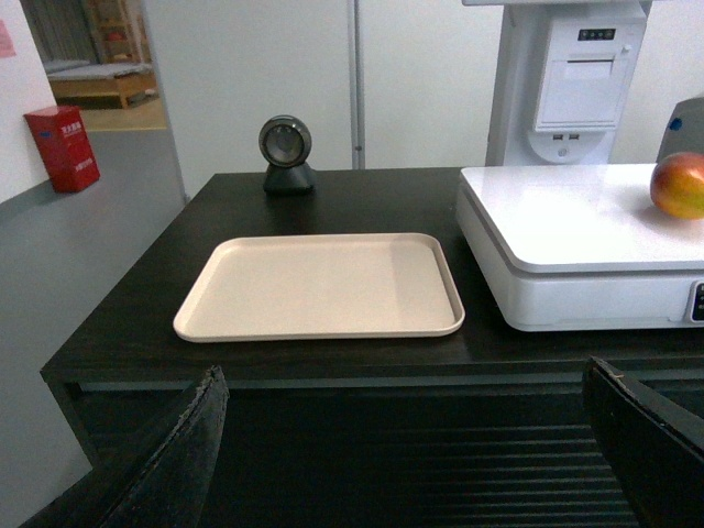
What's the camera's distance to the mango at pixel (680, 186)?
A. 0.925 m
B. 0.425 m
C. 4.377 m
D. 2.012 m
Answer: B
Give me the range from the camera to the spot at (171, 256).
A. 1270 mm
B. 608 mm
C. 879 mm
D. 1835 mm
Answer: B
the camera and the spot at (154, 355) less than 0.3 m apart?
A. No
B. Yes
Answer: A
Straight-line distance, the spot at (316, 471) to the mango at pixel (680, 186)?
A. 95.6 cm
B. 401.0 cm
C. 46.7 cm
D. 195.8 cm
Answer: C
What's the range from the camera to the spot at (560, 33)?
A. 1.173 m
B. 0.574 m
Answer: B
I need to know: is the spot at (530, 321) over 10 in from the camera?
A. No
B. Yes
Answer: B
